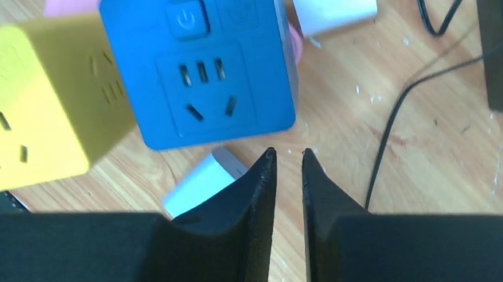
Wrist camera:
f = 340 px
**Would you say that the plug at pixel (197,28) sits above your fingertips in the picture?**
Yes.

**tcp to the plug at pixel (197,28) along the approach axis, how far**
13 mm.

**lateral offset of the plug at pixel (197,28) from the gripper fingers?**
30 mm to the left.

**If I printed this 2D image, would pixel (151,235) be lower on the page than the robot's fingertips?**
Yes.

